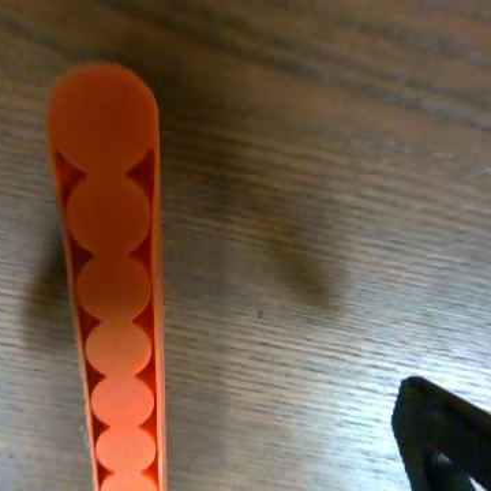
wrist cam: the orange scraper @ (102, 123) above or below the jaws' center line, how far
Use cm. That's 5.9 cm up, gripper frame.
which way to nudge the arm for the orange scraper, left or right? Left!
